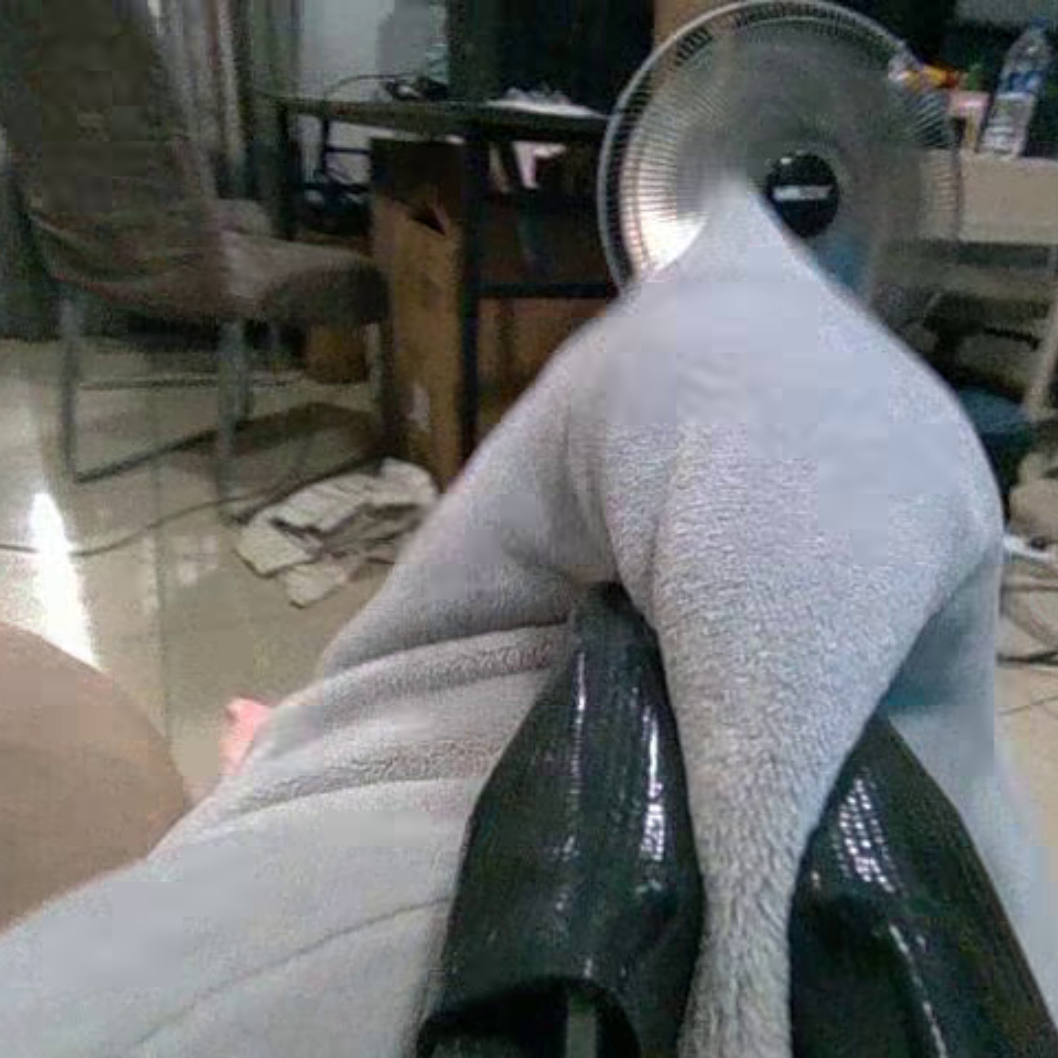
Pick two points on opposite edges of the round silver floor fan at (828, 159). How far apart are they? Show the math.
True size ≈ 42.1 cm
Opposite edges: (610, 127), (957, 178)
Size in the image = sqrt((957 - 610)^2 + (178 - 127)^2) = 351 px
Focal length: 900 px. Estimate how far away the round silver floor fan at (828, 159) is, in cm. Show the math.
Depth = focal length * true size / size in the image = 900 * 42.1 / 351 = 107.9 cm
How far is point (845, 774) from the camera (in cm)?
6.3
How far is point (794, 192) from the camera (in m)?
0.999
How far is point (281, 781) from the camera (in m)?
0.109
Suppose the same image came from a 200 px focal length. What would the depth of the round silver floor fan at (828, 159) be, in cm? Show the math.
Depth = focal length * true size / size in the image = 200 * 42.1 / 351 = 24.0 cm
